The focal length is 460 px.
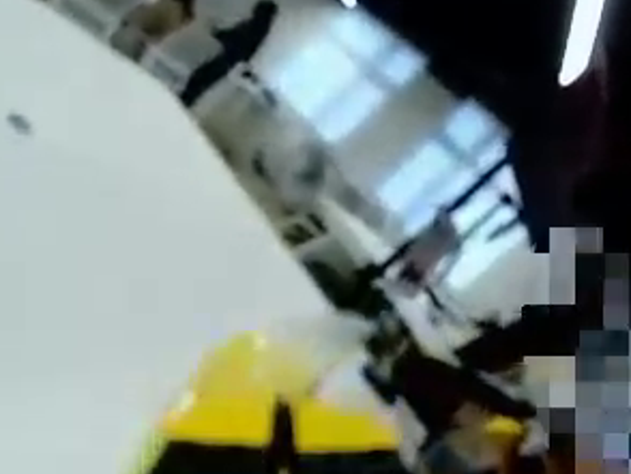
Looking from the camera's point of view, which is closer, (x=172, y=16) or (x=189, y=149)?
(x=189, y=149)

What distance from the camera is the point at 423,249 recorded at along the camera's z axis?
1.109 m

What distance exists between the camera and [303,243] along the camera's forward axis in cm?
251.0

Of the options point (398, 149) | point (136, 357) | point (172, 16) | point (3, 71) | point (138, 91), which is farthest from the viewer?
point (398, 149)

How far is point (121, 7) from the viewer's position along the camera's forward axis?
89.25 inches

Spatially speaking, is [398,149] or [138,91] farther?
[398,149]

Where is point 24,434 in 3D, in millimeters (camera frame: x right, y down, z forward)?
(-173, 127, 214)

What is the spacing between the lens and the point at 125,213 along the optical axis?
1.720 ft

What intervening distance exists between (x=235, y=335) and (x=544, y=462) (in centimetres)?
38.4

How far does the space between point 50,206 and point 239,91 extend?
4209 mm

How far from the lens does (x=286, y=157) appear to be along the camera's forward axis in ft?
15.410

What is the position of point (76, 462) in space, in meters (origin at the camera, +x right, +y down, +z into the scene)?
(-0.148, 0.150, 0.234)

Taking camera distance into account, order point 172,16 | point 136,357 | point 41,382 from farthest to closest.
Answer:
point 172,16 > point 136,357 > point 41,382

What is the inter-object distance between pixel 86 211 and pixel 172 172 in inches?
13.16

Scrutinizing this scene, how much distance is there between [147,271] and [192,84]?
10.367ft

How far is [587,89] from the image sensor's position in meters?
0.885

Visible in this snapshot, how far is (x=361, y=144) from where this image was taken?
15.691ft

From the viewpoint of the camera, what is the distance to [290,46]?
5.131m

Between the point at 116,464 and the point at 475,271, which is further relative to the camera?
the point at 475,271

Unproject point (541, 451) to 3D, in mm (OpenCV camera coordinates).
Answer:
(211, 204, 347)

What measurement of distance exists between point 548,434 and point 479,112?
183.16 inches

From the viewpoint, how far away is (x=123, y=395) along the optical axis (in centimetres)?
31.6
